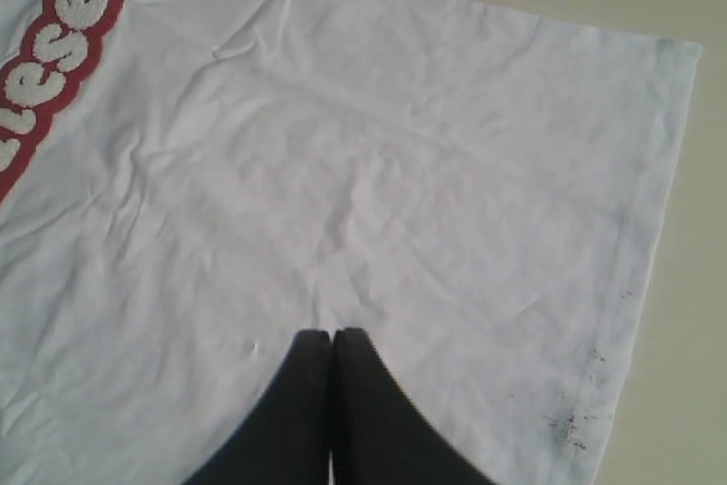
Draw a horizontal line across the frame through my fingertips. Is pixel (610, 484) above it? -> no
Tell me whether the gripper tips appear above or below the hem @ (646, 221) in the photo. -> below
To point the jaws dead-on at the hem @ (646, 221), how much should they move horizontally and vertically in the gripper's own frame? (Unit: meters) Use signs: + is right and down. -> (0.190, 0.064)
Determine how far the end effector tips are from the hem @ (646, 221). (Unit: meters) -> 0.310
